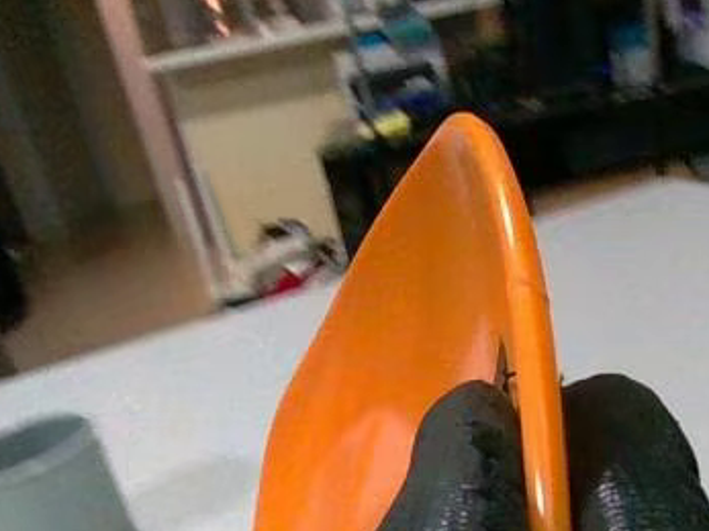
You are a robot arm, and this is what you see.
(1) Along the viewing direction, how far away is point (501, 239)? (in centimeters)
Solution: 8.8 centimeters
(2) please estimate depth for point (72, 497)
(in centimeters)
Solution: 48.7 centimeters
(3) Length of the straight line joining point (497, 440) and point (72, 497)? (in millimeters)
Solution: 464 millimeters
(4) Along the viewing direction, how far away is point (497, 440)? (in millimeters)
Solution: 72 millimeters
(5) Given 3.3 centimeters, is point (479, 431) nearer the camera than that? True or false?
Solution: false
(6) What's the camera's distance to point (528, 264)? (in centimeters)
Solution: 8.3 centimeters
